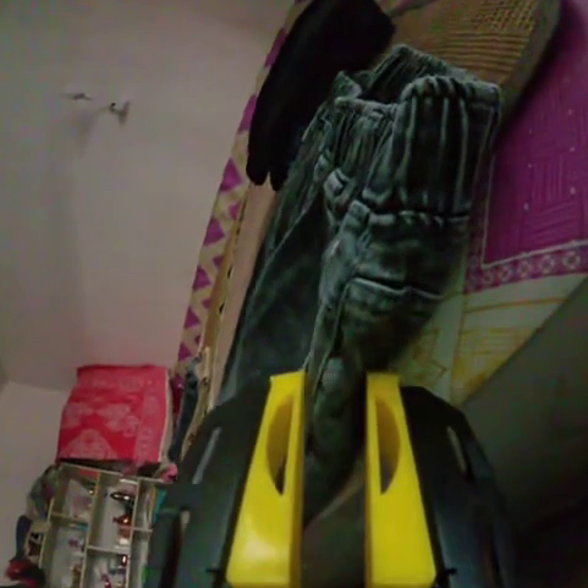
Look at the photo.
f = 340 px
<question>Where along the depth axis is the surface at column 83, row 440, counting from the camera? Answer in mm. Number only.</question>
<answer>2731</answer>
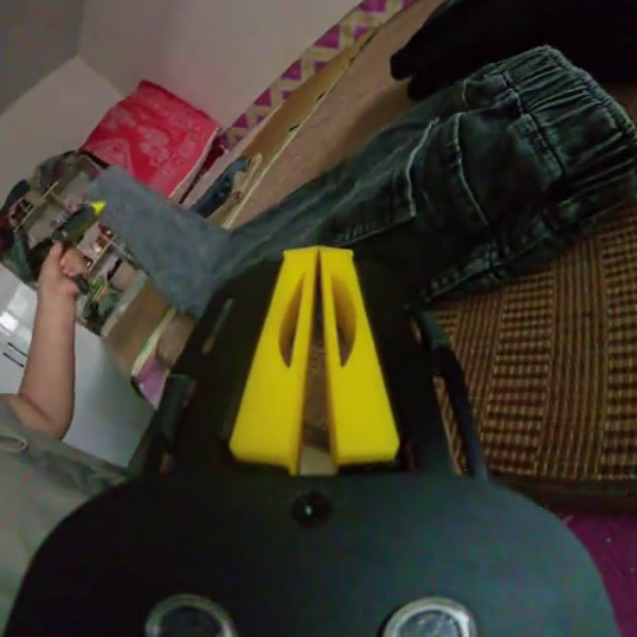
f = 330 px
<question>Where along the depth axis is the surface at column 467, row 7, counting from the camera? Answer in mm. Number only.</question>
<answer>291</answer>
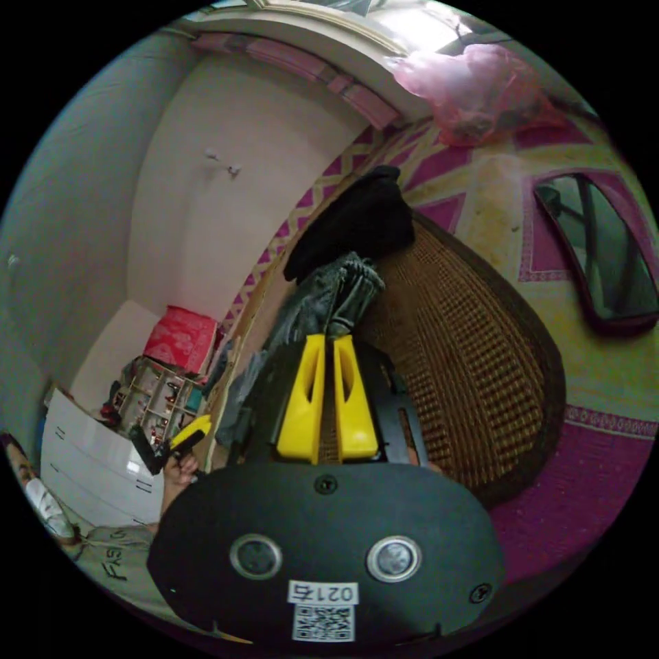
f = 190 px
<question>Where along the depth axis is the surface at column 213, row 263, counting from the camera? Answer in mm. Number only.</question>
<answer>2229</answer>
